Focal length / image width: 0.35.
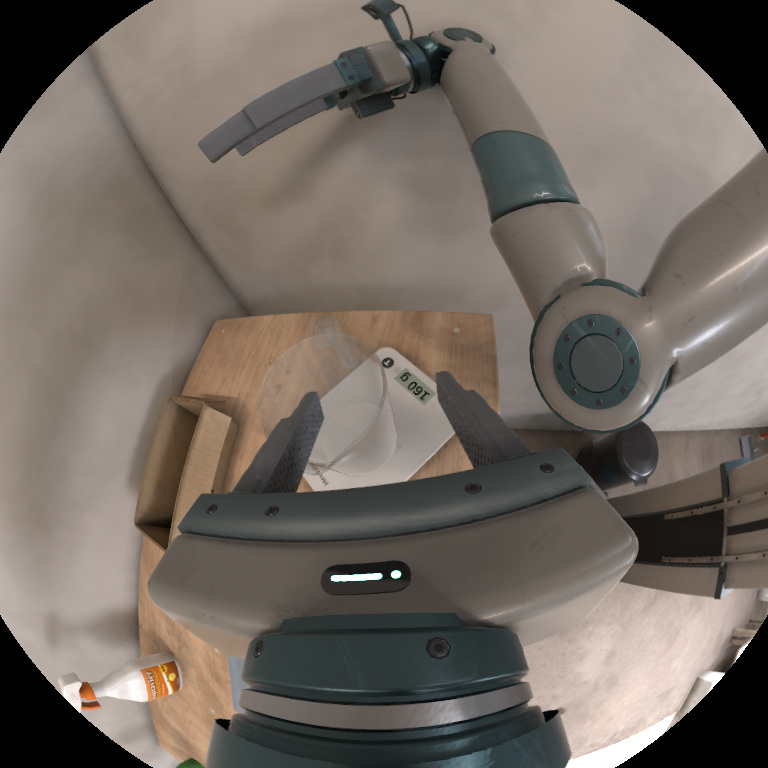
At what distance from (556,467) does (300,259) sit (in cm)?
57.0

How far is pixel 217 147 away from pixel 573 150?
16.97 inches

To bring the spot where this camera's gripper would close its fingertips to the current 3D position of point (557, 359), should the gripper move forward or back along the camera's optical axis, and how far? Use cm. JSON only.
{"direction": "back", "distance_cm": 6.4}

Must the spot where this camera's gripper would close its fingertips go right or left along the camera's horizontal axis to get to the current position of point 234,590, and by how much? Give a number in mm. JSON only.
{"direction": "left", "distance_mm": 29}

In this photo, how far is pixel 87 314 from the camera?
0.240m

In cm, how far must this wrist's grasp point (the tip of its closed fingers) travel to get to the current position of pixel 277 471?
11.1

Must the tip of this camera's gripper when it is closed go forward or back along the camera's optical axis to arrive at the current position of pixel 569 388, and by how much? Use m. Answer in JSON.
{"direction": "back", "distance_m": 0.066}

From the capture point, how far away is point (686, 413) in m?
0.734

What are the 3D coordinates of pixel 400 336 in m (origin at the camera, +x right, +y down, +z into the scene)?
(0.027, -0.078, 0.437)

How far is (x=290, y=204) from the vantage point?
0.385 metres

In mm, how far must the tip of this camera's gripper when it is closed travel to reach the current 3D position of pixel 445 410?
55

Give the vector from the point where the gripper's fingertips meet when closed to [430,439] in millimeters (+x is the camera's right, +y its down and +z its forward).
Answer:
(63, 61, 124)

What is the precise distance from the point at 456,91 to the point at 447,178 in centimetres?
19.6

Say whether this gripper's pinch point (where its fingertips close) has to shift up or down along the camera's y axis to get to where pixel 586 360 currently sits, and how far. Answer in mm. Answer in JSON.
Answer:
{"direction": "up", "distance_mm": 23}

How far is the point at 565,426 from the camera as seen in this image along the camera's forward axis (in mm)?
1074

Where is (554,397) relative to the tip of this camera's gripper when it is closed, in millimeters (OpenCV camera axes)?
(118, 0, -53)

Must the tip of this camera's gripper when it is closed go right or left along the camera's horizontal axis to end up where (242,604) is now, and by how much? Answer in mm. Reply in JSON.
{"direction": "left", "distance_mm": 26}

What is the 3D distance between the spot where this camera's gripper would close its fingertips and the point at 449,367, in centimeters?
21.6

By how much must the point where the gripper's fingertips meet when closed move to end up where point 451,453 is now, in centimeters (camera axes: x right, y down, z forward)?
(9.2, 8.1, 12.8)

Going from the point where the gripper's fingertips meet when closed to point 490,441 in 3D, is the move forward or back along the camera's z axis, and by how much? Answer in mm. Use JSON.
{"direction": "back", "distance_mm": 102}
